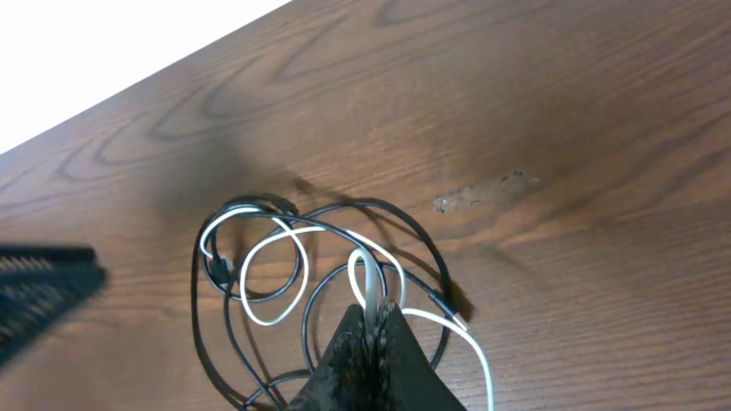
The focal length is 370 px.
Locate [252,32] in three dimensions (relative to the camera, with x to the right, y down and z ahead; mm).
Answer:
(-137, -216, 465)

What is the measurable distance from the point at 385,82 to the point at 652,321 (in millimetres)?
283

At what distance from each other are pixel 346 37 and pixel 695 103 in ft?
1.009

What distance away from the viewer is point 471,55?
0.334 m

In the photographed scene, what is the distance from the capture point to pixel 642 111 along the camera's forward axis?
0.265 m

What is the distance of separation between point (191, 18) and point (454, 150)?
0.371m

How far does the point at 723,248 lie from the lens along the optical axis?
0.226 metres

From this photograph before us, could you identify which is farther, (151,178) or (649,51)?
(151,178)

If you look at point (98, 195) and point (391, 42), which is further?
point (98, 195)

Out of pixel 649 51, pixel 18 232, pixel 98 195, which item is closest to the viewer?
pixel 649 51

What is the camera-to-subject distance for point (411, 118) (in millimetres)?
339

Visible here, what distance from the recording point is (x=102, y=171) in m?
0.509

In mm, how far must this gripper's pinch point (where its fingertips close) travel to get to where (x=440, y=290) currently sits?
203

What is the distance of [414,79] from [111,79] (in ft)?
1.476

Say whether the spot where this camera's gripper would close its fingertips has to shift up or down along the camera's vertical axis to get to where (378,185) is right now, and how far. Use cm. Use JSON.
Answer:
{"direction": "up", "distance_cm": 5.1}

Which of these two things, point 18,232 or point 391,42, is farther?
point 18,232

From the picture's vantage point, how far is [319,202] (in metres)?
0.354

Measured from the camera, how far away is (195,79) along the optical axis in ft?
1.586

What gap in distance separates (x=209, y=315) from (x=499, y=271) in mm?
277

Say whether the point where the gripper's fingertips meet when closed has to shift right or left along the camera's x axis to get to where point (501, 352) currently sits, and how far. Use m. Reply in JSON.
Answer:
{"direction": "right", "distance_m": 0.098}

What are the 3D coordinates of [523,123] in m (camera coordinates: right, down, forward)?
(0.130, -0.064, 0.297)

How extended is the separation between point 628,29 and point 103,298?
590 millimetres

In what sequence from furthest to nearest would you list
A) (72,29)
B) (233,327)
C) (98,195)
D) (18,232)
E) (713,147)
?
(18,232), (98,195), (72,29), (233,327), (713,147)

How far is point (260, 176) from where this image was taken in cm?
39.2

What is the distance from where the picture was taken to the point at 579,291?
0.249 metres

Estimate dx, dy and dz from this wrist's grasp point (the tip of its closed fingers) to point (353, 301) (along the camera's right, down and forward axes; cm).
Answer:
(-0.7, 4.8, 21.7)

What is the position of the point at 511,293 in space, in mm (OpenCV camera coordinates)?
(107, 65, 265)
